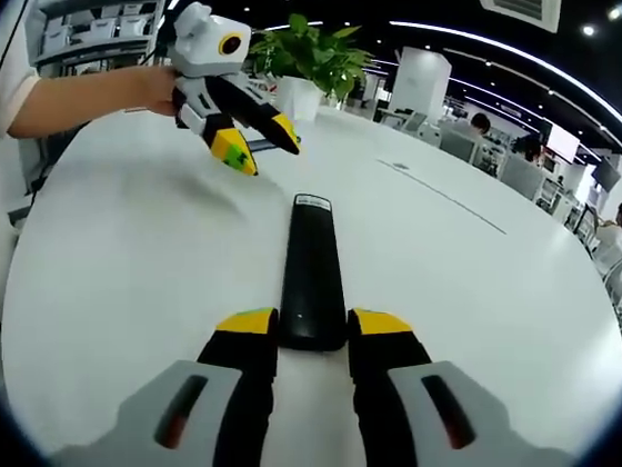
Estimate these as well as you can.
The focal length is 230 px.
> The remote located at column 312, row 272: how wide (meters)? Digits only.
0.036
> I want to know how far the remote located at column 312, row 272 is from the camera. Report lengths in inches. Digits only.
5.5
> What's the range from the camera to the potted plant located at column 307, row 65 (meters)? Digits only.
0.542
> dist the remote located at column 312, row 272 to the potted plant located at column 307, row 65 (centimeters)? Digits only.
57.7
